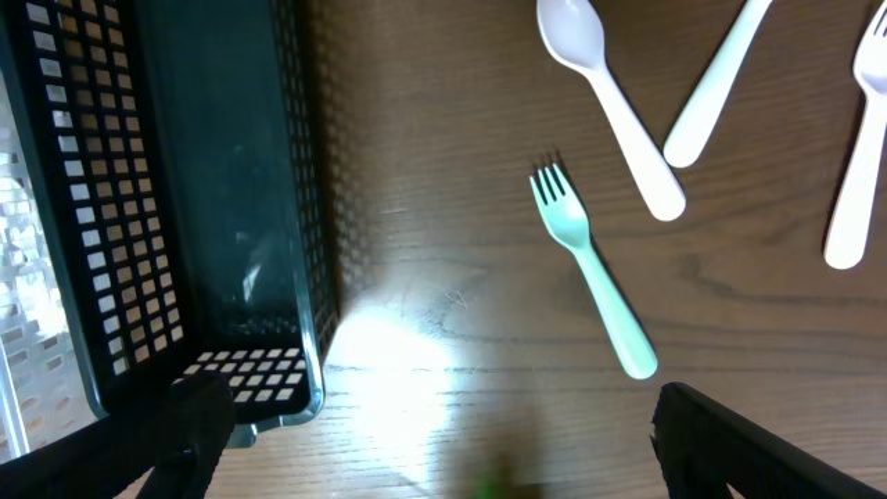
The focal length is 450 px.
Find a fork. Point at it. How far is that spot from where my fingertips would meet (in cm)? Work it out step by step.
Where the fingertips would meet: pixel (438, 412), depth ≈ 9.5 cm
Fork: pixel (561, 209), depth ≈ 28.3 cm
Ahead = object depth - fingertip depth = 28.3 - 9.5 = 18.8 cm
Right of the fingertips ≈ 7.7 cm
Down from the fingertips ≈ -5.8 cm
Total distance = √(ahead² + right² + down²) = √(18.8² + 7.7² + (-5.8)²) = 21.1 cm
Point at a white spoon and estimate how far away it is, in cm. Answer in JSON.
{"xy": [571, 28], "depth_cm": 25.9}
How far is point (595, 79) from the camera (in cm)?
26.6
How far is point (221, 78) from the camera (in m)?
0.281
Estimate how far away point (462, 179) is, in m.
0.288
